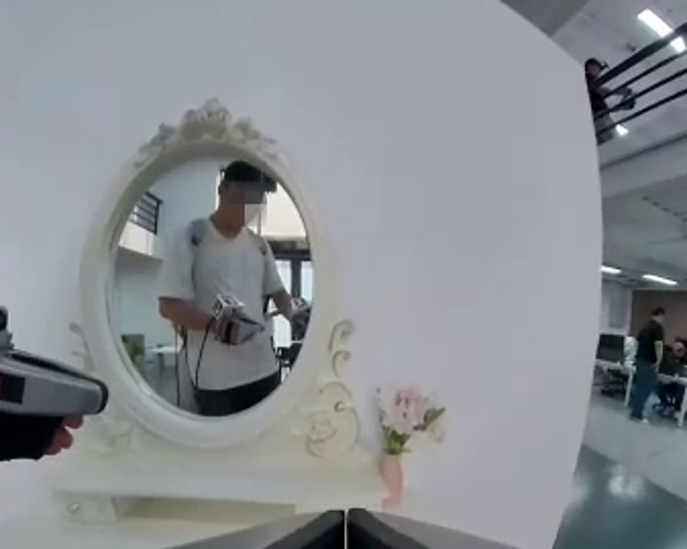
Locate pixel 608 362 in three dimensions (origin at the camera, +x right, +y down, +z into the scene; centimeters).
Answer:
(459.4, 120.7, 420.2)

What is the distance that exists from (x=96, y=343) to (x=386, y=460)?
66.4 cm

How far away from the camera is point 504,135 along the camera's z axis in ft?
2.375

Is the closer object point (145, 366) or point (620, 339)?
point (145, 366)

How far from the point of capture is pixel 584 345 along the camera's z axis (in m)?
0.710

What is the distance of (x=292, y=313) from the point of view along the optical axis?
0.621 m

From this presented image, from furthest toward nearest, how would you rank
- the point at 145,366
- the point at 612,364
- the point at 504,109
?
the point at 612,364
the point at 504,109
the point at 145,366

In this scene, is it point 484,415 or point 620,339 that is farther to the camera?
point 620,339

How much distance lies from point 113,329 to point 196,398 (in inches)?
9.43

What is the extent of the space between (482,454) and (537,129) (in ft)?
2.791

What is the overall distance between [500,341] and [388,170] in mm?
451

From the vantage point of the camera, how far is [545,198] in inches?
28.64

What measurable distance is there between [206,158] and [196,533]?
0.757m

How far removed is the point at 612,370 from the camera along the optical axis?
410.8 centimetres

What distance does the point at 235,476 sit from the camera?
19.90 inches

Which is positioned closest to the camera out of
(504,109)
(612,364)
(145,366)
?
(145,366)

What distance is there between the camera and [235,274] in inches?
25.04

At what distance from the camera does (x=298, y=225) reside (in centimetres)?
63.3

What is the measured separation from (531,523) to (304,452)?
0.738 m

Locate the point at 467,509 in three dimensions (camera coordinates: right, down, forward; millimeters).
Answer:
(324, 573, 592)

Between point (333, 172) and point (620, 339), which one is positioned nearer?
point (333, 172)

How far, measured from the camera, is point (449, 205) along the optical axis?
67.0cm

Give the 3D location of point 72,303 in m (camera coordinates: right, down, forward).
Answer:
(-0.576, 0.023, 0.545)
